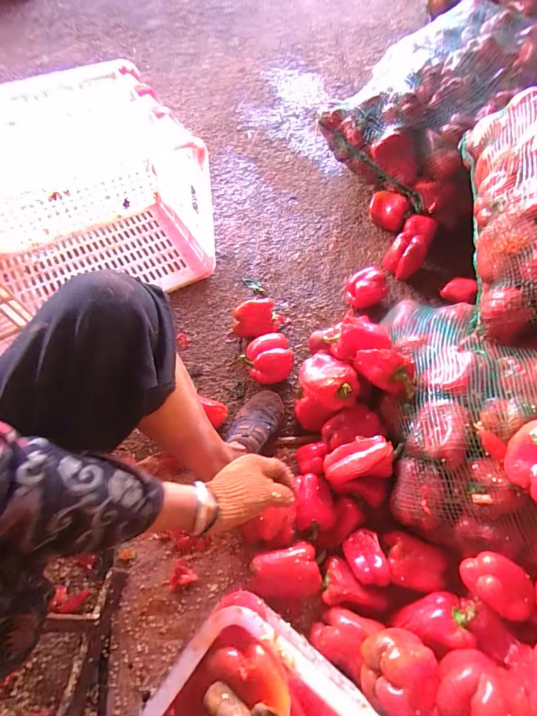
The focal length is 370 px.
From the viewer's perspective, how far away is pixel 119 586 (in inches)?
24.44

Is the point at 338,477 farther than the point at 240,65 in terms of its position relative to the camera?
No

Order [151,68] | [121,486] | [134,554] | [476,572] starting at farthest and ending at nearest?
[151,68], [134,554], [476,572], [121,486]

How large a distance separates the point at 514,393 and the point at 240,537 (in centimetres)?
53.1

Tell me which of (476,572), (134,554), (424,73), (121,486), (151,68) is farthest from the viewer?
(151,68)

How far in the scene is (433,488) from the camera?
23.39 inches

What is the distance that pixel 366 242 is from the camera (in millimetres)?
985

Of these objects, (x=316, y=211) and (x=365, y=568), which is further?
(x=316, y=211)

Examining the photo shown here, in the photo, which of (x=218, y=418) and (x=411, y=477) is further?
(x=218, y=418)

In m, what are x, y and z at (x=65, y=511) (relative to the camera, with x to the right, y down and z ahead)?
(-0.174, 0.131, 0.316)

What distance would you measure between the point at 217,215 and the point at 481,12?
0.976 m

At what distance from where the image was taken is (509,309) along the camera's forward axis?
65.3 centimetres

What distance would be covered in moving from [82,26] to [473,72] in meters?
1.211

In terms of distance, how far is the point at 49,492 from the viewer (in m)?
0.308

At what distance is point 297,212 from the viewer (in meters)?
1.030

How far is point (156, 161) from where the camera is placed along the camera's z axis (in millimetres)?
805

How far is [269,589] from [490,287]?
2.190 ft

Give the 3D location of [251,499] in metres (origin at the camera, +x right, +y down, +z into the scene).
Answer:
(-0.019, 0.159, 0.415)

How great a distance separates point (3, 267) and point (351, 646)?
1.018 m

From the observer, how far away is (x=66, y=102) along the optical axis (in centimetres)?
64.8

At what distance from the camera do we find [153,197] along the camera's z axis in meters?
0.926

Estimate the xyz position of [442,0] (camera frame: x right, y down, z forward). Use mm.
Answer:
(670, -1379, 1426)

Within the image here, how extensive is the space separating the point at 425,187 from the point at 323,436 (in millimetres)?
675
